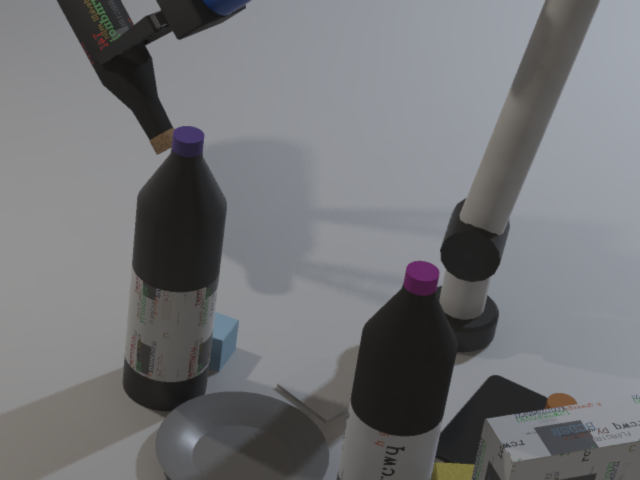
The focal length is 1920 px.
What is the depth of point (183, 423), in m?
1.941
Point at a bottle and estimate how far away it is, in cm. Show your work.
Location: (400, 384)
Edge pixels: (356, 366), (450, 382)
Size in the image = sqrt((450 - 356)^2 + (382 - 366)^2) = 95 px
Real size ≈ 8.7 cm
Distance from the camera = focal length * real size / size in the image = 1920 * 8.7 / 95 = 175.8 cm
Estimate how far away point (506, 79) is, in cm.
260.1
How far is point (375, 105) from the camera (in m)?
2.506
